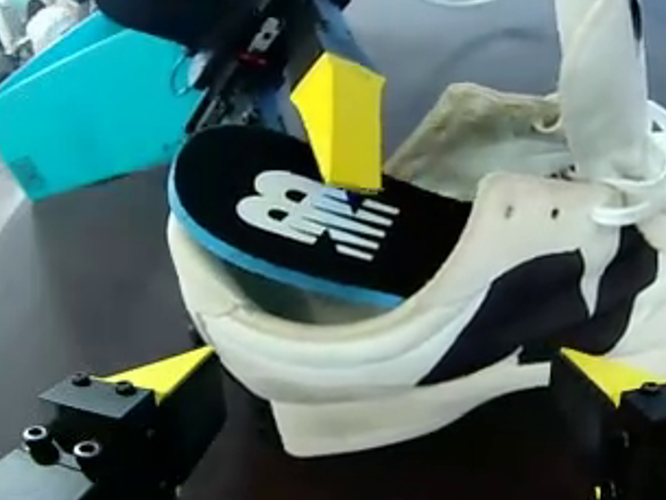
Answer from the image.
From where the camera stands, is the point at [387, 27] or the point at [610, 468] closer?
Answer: the point at [610, 468]
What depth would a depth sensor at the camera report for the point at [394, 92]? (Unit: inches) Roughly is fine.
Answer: 16 in
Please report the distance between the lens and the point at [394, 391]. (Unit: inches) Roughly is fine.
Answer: 6 in
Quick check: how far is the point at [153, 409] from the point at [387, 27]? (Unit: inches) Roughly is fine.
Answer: 22 in
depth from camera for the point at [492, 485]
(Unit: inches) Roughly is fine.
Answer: 6 in
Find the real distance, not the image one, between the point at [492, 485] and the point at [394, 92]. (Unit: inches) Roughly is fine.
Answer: 14 in
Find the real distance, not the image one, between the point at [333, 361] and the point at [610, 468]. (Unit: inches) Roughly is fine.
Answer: 4 in
